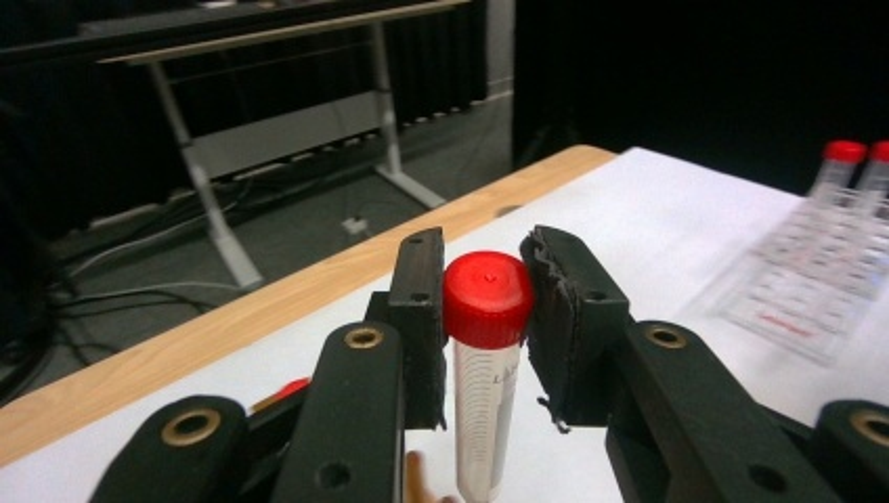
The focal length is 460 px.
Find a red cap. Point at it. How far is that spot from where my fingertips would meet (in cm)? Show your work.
Where the fingertips would meet: at (483, 282), depth ≈ 11.4 cm
Red cap: at (489, 294), depth ≈ 8.8 cm
Forward = object depth - fingertip depth = 8.8 - 11.4 = -2.6 cm
Right of the fingertips ≈ -0.1 cm
Down from the fingertips ≈ 0.1 cm
Total distance = √(forward² + right² + down²) = √((-2.6)² + (-0.1)² + 0.1²) = 2.6 cm
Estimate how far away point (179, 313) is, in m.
1.392
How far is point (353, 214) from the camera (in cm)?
178.7
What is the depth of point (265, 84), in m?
1.808
